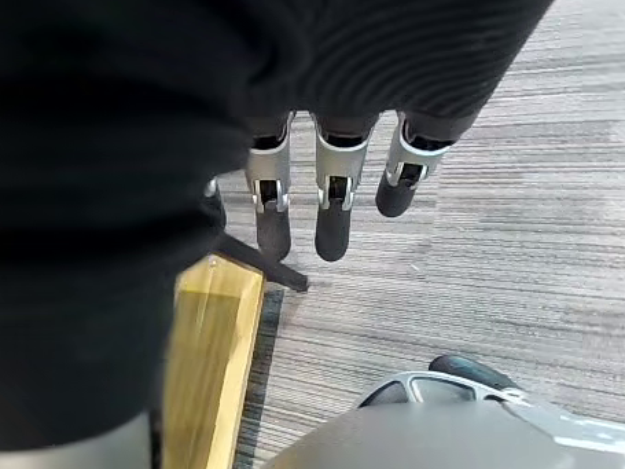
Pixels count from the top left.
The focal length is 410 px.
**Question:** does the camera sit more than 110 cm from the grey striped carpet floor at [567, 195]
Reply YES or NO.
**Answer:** NO.

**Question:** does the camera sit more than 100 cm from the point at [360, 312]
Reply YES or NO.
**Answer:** NO.

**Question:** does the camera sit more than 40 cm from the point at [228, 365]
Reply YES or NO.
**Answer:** YES.

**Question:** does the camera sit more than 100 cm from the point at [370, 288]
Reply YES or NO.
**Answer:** NO.

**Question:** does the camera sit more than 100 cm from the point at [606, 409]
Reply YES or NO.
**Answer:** NO.

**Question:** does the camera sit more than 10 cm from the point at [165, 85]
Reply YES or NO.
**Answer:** NO.

